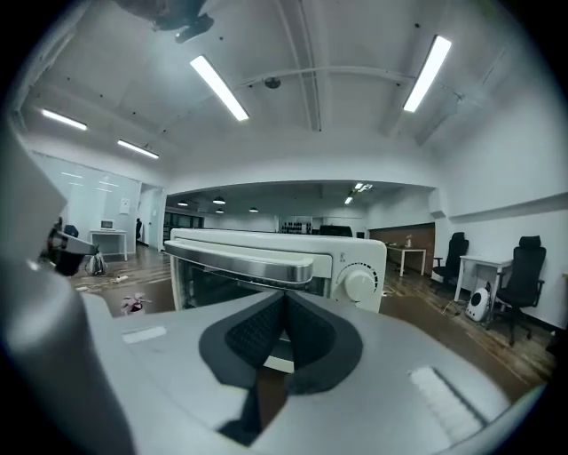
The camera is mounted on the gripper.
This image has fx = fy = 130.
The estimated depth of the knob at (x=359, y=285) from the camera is 5.6 in.
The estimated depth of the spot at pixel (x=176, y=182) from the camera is 139.9 in.
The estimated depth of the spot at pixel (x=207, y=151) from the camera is 123.2 in.
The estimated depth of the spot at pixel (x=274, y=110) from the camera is 83.1 in.
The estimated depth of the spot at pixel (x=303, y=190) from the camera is 162.3 in.
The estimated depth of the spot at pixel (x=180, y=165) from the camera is 136.4 in.
